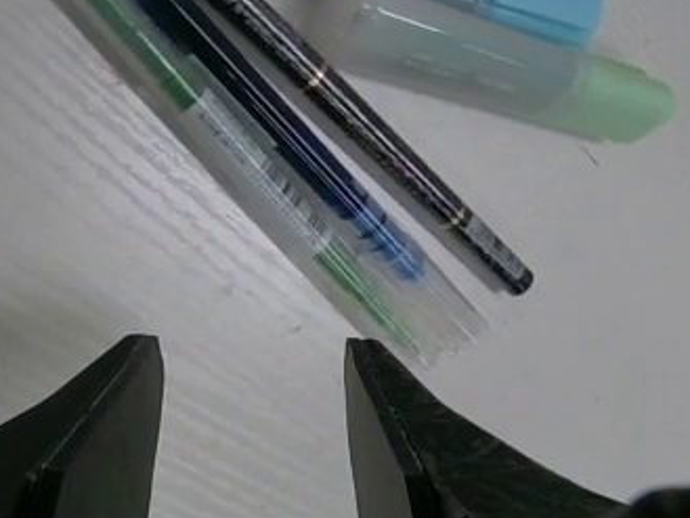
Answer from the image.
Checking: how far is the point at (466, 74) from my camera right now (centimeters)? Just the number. 21.1
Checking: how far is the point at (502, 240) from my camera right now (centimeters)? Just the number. 24.6
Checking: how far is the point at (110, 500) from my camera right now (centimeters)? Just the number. 10.3
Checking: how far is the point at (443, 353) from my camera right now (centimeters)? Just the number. 23.8
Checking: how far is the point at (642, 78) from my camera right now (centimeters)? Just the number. 24.5
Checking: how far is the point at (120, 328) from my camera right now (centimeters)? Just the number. 18.2
